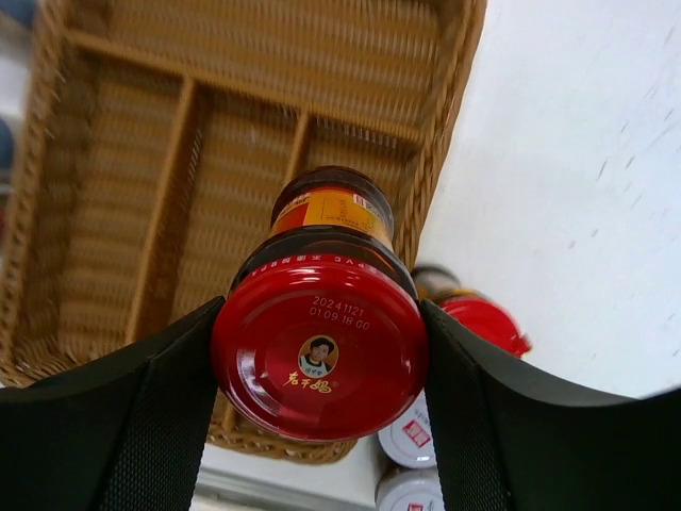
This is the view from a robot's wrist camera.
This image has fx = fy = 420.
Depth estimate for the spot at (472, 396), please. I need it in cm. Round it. ~8 centimetres
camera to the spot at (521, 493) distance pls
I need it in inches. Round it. ~3 inches
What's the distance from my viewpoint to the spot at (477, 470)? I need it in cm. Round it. ~8 centimetres
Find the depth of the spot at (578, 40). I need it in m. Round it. ~0.34 metres
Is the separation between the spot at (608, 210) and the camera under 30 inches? yep
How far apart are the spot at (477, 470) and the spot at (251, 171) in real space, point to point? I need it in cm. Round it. ~31 centimetres
